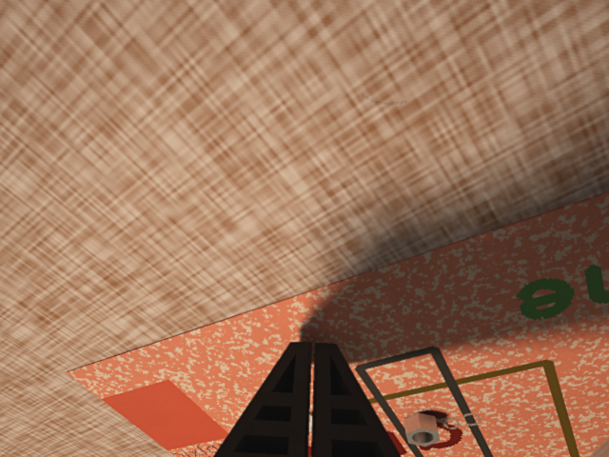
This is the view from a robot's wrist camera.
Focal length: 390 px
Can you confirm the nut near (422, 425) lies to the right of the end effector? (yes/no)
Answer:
Yes
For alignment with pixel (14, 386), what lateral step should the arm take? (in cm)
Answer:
10.1 centimetres left
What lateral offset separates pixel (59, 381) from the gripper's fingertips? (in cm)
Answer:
8.3 centimetres left
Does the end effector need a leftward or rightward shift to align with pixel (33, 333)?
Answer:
Left
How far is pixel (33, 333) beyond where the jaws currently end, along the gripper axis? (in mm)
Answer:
6 millimetres
